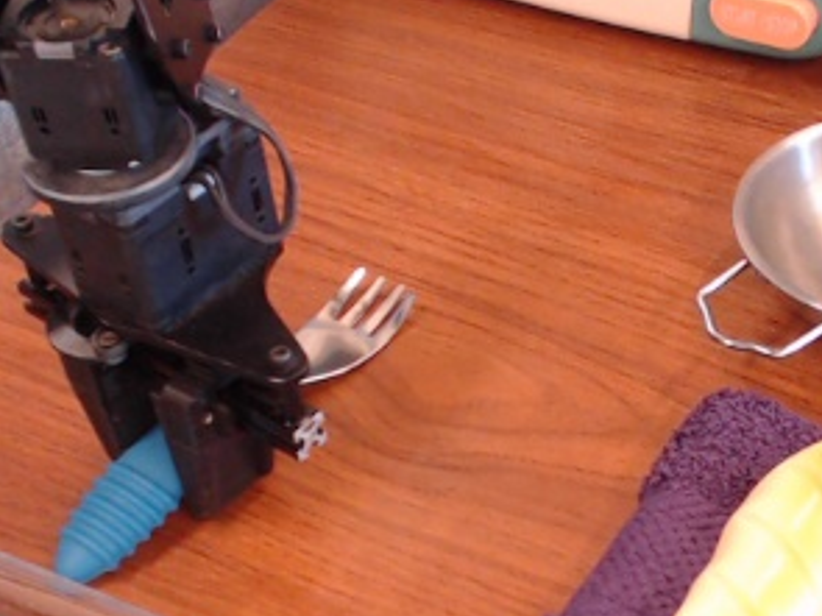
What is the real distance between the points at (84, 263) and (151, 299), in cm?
2.0
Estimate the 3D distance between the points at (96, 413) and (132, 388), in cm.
1.2
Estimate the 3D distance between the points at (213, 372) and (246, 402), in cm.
1.1
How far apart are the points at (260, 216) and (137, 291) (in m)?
0.039
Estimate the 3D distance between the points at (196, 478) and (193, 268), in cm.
5.8
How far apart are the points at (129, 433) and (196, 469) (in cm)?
3.6
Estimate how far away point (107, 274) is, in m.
0.410
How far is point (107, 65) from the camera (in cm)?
36.8
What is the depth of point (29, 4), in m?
0.376
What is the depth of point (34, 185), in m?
0.385
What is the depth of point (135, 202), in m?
0.386
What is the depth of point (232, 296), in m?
0.426
